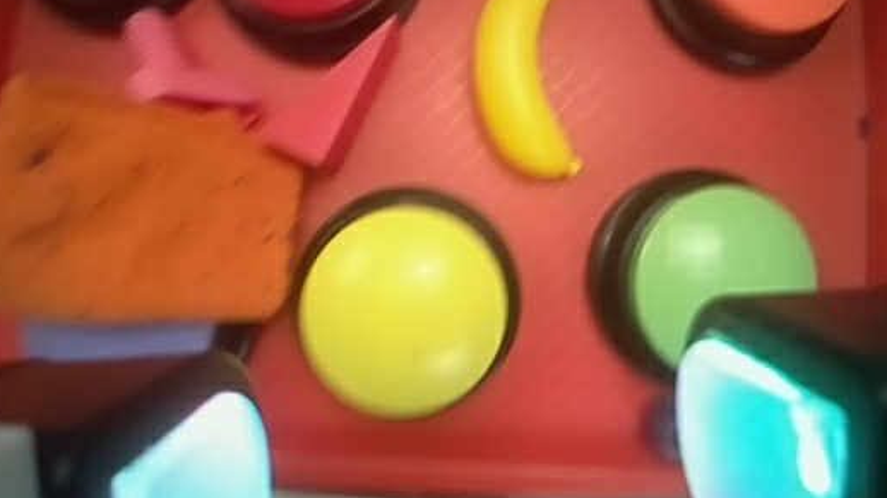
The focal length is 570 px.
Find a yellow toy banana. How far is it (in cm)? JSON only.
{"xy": [517, 115], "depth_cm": 21.4}
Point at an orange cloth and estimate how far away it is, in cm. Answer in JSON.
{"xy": [115, 209], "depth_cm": 16.4}
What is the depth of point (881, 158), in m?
0.245
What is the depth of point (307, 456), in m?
0.212
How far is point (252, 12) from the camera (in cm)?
21.2
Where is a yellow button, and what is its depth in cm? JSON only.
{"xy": [403, 295], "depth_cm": 19.3}
